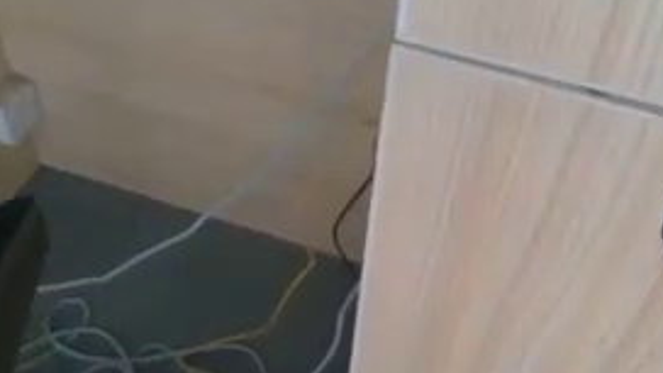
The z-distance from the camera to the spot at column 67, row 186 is 143 cm.
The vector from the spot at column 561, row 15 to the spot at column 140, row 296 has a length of 108 cm.
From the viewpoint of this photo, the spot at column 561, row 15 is 34 cm away.
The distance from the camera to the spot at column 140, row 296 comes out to 130 cm.
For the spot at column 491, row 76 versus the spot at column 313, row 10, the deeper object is the spot at column 313, row 10.
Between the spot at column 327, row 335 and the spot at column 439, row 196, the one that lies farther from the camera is the spot at column 327, row 335.
